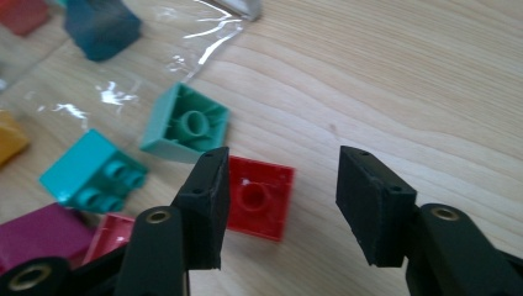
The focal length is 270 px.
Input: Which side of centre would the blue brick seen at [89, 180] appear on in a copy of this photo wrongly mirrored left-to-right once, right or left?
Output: right
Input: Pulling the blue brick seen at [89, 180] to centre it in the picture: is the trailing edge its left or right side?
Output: left
